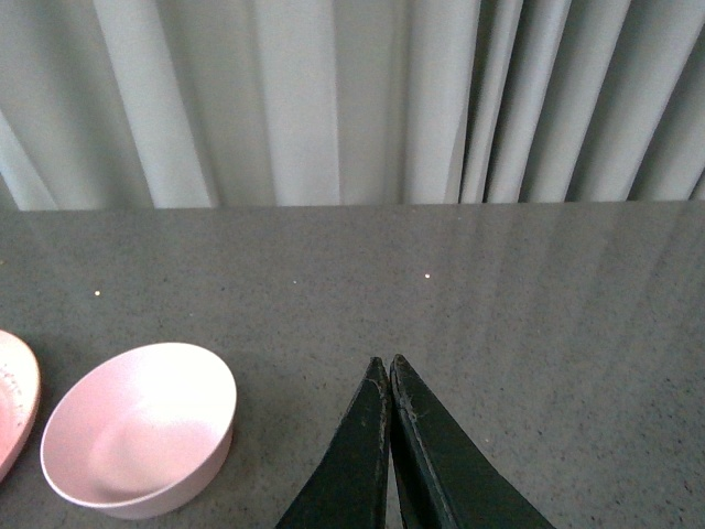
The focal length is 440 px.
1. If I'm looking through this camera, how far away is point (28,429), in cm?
~30.4 centimeters
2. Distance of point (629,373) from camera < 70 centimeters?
Yes
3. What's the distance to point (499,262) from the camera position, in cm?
~49.9 centimeters
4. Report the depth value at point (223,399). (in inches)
~12.1 inches
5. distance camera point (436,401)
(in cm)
~8.3 centimeters
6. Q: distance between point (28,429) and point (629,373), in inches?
~18.2 inches
